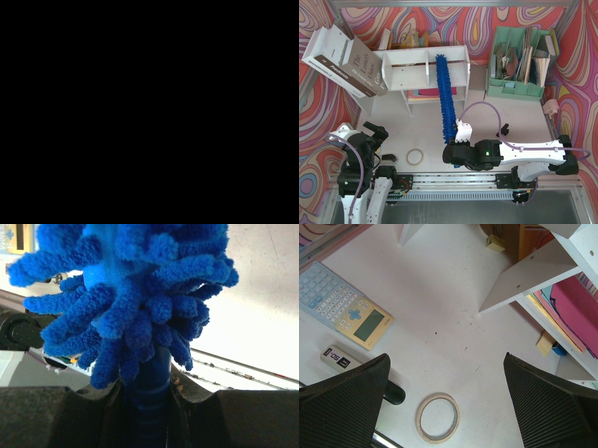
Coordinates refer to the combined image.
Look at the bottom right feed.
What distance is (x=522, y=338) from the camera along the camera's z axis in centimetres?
52.0

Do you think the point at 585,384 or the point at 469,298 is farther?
the point at 585,384

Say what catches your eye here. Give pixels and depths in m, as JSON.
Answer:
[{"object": "calculator", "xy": [346, 310], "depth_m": 0.316}]

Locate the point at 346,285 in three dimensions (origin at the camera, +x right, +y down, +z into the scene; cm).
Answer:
(-18.2, -8.9, 32.5)

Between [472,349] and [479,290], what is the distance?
0.159m

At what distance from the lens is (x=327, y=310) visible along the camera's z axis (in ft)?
0.994

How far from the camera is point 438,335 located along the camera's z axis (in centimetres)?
40.5

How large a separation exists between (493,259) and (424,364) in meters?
0.365

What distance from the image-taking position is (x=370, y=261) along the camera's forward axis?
1.197 feet

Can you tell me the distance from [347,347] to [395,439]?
18.6 centimetres

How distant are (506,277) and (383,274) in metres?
0.293

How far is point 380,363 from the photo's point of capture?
0.421 ft

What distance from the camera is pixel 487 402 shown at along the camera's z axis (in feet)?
1.412

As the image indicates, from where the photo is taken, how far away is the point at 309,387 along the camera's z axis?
0.263ft

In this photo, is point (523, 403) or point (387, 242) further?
point (387, 242)

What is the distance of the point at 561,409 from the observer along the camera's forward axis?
0.073 metres

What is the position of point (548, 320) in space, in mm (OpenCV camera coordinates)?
(210, -33, 382)

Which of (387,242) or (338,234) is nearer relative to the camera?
(338,234)
